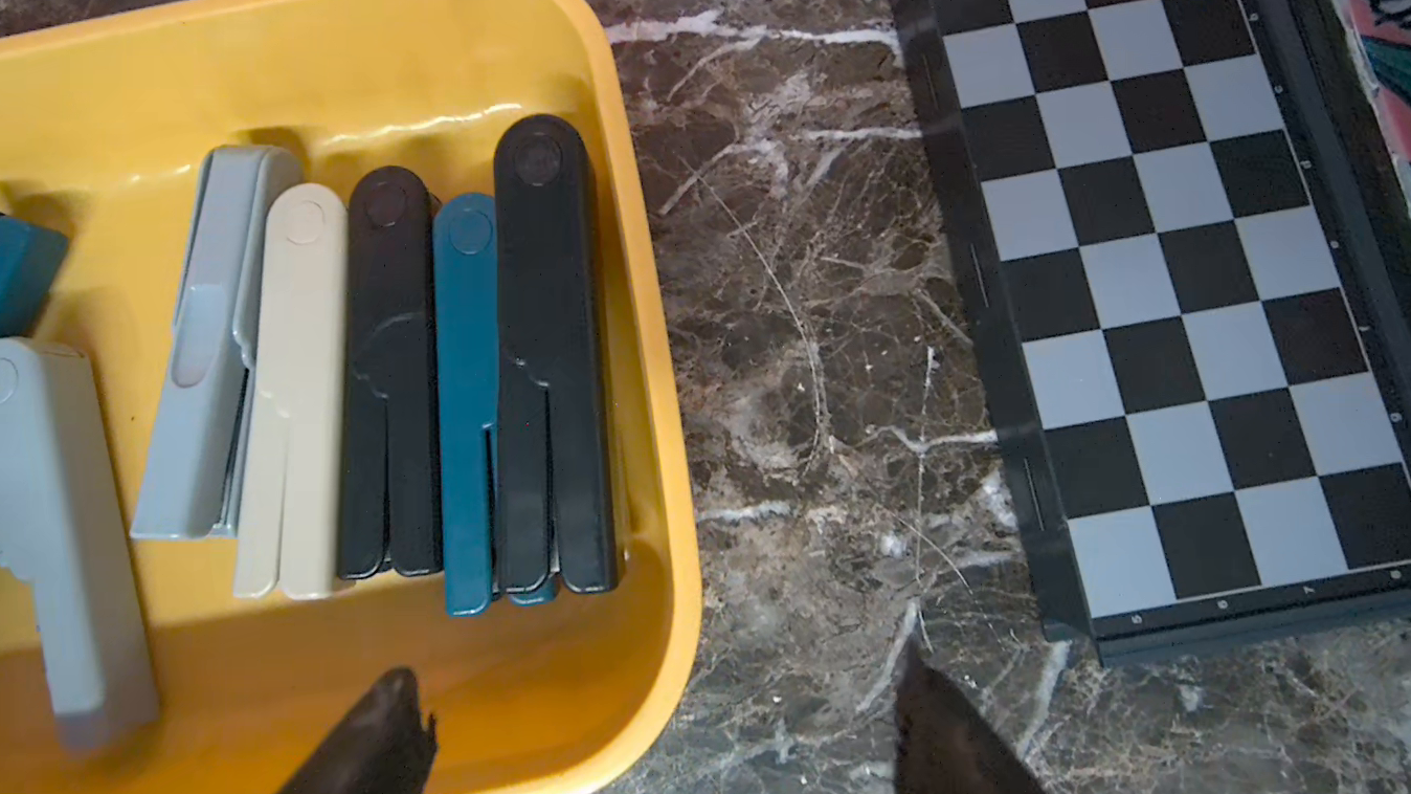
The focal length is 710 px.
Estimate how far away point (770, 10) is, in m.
0.31
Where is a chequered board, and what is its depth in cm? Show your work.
Location: (1224, 445)
Opposite edges: (1010, 314), (1324, 227)
Span in the image = sqrt((1324 - 1010)^2 + (314 - 227)^2) = 326 px
Physical span ≈ 11.4 cm
Distance = focal length * physical span / span in the image = 710 * 11.4 / 326 = 24.8 cm
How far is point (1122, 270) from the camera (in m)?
0.25
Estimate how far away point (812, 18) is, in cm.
31.2
